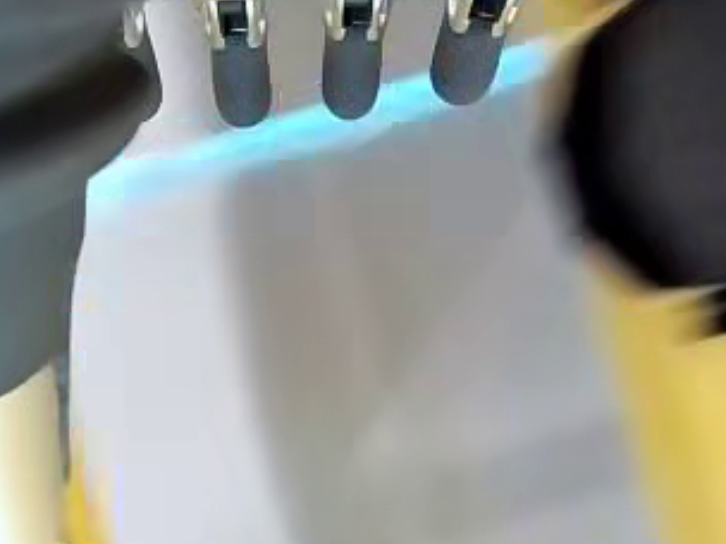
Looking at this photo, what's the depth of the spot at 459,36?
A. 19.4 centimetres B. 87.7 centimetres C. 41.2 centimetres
A
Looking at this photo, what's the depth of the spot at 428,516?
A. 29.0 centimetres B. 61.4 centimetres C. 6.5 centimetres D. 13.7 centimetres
B
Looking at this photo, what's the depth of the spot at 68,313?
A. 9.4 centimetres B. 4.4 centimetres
A
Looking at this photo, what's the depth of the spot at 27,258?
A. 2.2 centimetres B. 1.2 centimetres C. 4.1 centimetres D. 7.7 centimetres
D
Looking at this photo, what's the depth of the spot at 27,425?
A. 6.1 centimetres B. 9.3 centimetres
B
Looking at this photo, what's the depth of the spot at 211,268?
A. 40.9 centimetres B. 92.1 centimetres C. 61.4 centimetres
C
